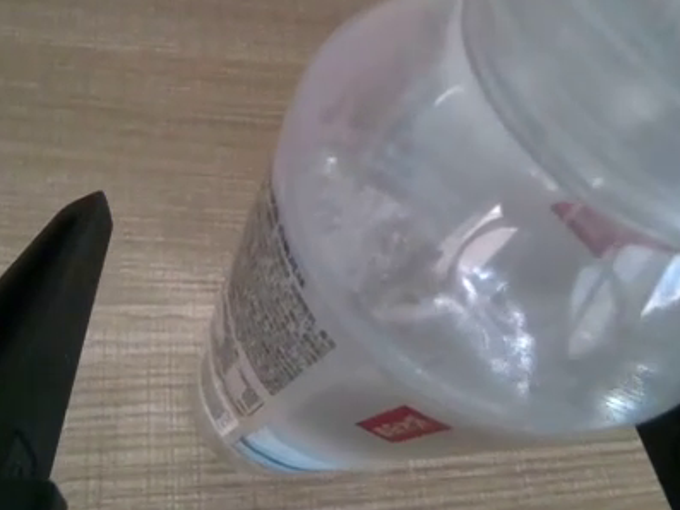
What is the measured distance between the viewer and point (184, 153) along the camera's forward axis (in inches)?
8.54

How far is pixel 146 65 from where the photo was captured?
22.7cm

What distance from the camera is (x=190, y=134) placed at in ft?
0.726

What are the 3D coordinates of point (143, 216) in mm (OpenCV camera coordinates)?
(-74, -15, 200)

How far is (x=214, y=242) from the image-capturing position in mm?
206

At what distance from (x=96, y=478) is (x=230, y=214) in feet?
0.336

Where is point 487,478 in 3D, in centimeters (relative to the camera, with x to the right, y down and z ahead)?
(5.1, 7.9, 20.4)

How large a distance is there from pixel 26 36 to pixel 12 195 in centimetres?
7.6

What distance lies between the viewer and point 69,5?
227mm

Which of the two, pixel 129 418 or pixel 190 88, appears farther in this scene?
pixel 190 88

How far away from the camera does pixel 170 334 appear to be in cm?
18.7

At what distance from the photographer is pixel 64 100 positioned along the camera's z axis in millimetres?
208

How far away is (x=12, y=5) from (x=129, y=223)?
0.114m

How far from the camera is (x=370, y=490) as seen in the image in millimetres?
189

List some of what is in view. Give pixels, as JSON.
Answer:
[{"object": "clear bottle", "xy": [473, 272]}]

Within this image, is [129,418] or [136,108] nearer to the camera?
[129,418]

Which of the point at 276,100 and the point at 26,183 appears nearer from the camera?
the point at 26,183
